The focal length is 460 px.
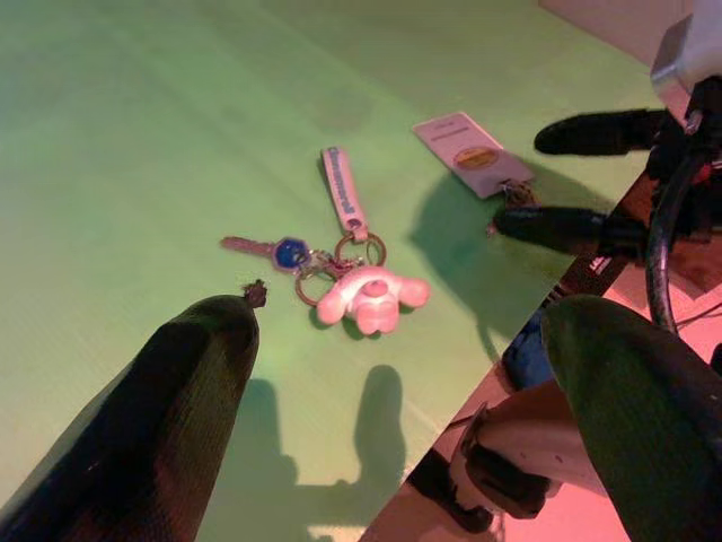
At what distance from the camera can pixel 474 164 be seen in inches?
12.96

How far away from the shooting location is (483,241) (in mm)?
292

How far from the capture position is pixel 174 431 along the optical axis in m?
0.063

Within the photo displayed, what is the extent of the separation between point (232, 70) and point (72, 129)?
0.121 metres

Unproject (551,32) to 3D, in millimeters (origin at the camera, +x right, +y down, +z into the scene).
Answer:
(194, -256, 476)

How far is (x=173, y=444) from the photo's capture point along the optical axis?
0.063m

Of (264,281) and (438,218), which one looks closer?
(264,281)

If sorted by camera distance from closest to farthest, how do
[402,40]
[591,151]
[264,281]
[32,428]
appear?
[32,428] < [264,281] < [591,151] < [402,40]

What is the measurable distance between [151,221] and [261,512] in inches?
6.48

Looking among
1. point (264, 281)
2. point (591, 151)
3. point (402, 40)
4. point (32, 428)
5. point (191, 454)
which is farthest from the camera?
point (402, 40)

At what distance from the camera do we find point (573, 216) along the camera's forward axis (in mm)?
248

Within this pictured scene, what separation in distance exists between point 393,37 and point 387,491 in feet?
1.235

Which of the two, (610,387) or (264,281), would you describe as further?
(264,281)

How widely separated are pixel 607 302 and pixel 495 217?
0.207m

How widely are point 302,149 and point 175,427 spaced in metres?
0.269

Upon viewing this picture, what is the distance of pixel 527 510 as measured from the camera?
0.443m

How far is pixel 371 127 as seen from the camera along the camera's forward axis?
33.7 centimetres

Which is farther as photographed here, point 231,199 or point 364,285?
point 231,199

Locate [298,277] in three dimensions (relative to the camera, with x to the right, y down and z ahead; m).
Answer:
(-0.037, 0.001, 0.252)

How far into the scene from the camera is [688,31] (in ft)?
0.583

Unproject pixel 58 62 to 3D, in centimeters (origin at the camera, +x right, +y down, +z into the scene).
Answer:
(-21.7, -15.0, 31.7)

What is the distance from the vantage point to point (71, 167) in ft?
0.881

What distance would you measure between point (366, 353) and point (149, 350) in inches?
6.61
